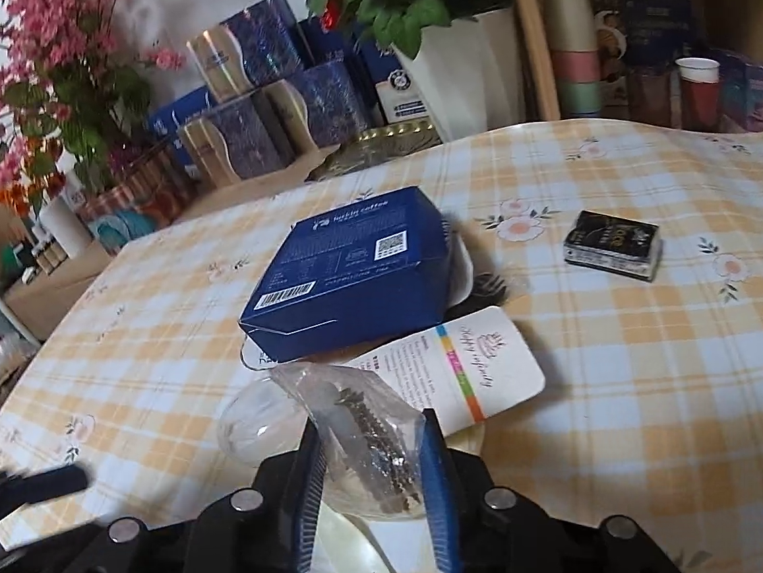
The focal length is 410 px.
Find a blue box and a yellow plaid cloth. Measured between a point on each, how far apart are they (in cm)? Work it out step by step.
Blue box: at (361, 271), depth ≈ 23.0 cm
Yellow plaid cloth: at (694, 441), depth ≈ 14.6 cm
Difference in the image plane ≈ 18.6 cm
Depth difference = 23.0 - 14.6 = 8.4 cm
Straight-line distance = √(difference in the image plane² + depth difference²) = √(18.6² + 8.4²) = 20.4 cm
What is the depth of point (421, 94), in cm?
48.3
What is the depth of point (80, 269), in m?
0.901
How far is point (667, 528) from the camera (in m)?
0.126
